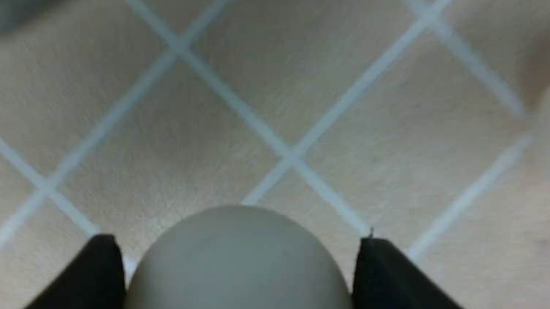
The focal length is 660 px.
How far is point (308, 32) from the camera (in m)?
0.17
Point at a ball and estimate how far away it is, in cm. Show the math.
Location: (240, 300)
Edges: (128, 292), (349, 292)
Apparent size = 349 - 128 = 221 px
Real size ≈ 3.6 cm
Depth = focal length * real size / apparent size = 660 * 3.6 / 221 = 10.8 cm
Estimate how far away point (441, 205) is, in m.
0.17
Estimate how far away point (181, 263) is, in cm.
10.5
